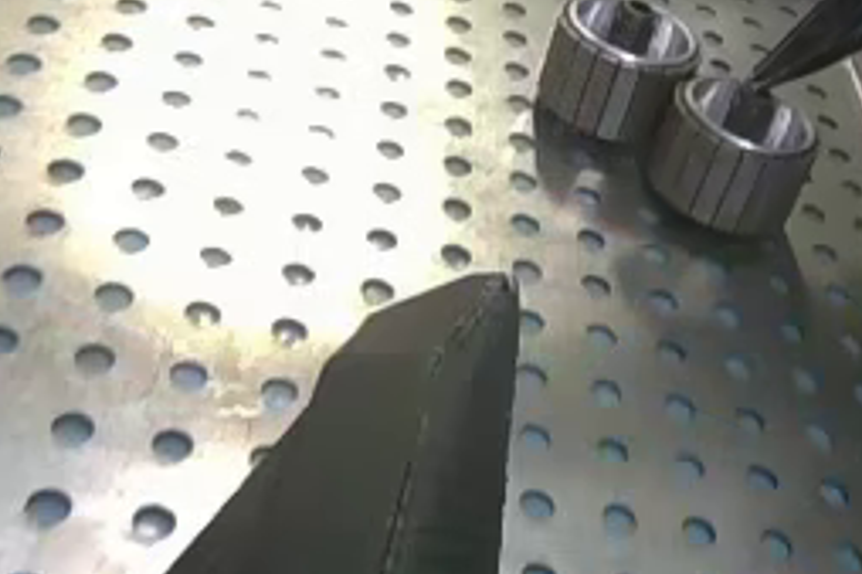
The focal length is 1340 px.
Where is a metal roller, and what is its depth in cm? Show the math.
Position in the image: (738, 147)
Edge pixels: (664, 123), (800, 191)
Apparent span = sqrt((800 - 664)**2 + (191 - 123)**2) = 152 px
Physical span ~ 3.5 cm
Depth = focal length * physical span / apparent span = 1340 * 3.5 / 152 = 30.9 cm
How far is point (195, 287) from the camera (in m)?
0.238
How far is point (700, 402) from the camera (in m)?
0.266
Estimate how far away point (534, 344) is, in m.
0.261
